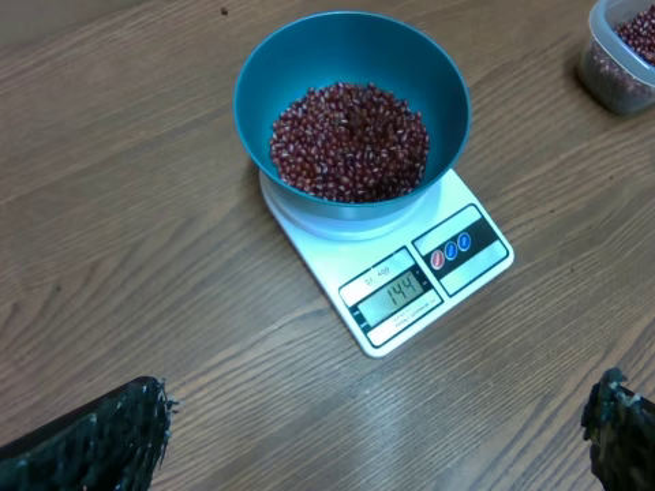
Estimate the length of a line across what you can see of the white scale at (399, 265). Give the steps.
Physical size ≈ 15.0 cm
Opposite edges: (312, 272), (455, 173)
Size in the image = √((455 − 312)² + (272 − 173)²) = 174 px
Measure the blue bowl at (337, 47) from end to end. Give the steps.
Physical size ≈ 16.1 cm
Opposite edges: (277, 31), (426, 187)
Size in the image = √((426 − 277)² + (187 − 31)²) = 216 px
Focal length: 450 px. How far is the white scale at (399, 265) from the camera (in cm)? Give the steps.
Depth = focal length × physical size ÷ size in the image = 450 × 15.0 ÷ 174 = 38.8 cm
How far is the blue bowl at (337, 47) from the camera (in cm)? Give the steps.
Depth = focal length × physical size ÷ size in the image = 450 × 16.1 ÷ 216 = 33.5 cm
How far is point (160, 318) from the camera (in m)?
0.343
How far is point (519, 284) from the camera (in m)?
0.382
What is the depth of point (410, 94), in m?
0.374
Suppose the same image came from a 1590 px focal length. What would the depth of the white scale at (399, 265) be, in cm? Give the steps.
Depth = focal length × physical size ÷ size in the image = 1590 × 15.0 ÷ 174 = 137.1 cm
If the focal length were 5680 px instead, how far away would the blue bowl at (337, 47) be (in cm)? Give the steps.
Depth = focal length × physical size ÷ size in the image = 5680 × 16.1 ÷ 216 = 423.4 cm
